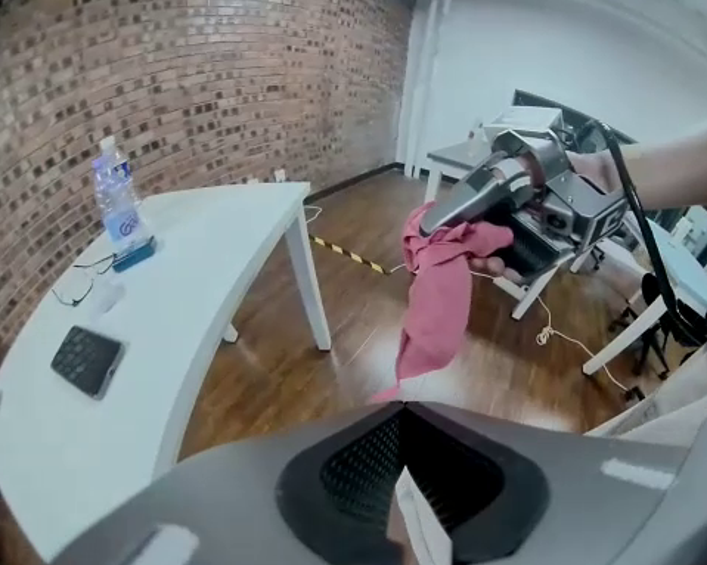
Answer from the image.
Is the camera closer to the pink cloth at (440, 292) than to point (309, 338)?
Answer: Yes.
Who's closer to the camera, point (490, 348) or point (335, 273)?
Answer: Point (490, 348).
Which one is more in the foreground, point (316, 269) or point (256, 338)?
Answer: Point (256, 338).
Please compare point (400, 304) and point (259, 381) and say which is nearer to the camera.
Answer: Point (259, 381).
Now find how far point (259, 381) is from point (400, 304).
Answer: About 840 mm.
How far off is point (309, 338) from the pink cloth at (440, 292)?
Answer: About 1034 mm.
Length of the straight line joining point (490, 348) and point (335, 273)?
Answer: About 1048 mm.
